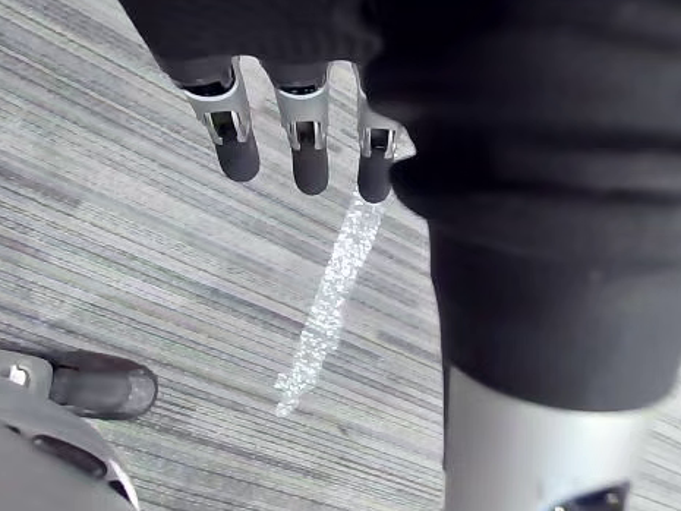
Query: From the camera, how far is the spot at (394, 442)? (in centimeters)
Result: 59.1 cm
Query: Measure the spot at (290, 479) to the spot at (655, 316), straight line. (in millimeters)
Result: 556 mm
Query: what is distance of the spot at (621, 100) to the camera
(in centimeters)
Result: 5.1 cm
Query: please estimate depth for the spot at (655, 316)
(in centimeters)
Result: 6.0 cm
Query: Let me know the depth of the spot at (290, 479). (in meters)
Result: 0.542 m
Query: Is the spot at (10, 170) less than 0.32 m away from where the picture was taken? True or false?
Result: false
